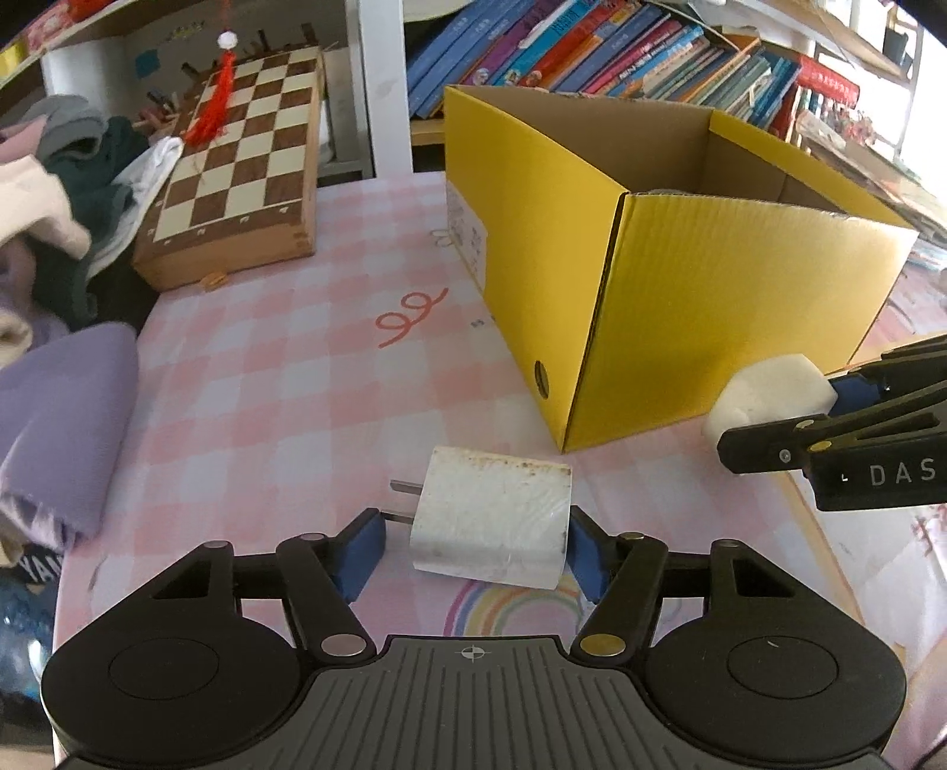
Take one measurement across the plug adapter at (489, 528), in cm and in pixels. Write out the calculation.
Real span ≈ 4.2 cm
Endpoints: (482, 580), (501, 454)
Apparent span = sqrt((501 - 482)^2 + (580 - 454)^2) = 127 px
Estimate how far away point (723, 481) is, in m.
0.180
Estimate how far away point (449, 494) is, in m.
0.137
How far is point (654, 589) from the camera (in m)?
0.074
